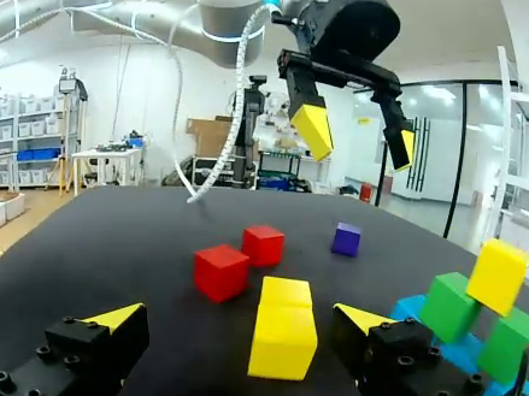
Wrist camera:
Q1. If a visual-servo error is the purple cube at [346, 234]'s pixel position minus the red cube at [221, 270]'s, does the x part of that error point right or left?
A1. Right.

Q2. For a grab at the centre of this view, which way should the robot correct to get the green cube at [448, 314], right or left?
A2. Right.

Q3. Rotate this image 180 degrees: would the green cube at [448, 314] then appear lower than the purple cube at [346, 234]?
A3. No.

Q4. If the red cube at [221, 270] were turned to face away from the green cube at [448, 314], which way would it face in the image, left or right?
A4. Left.

Q5. Tapping the purple cube at [346, 234] on its right edge sends it which way, away from the centre or toward the centre of the image?
A5. Toward the centre.

Q6. Scanning the photo bottom row first and moving up, which gets encountered earlier, the purple cube at [346, 234] or the green cube at [448, 314]?
A6. The green cube.

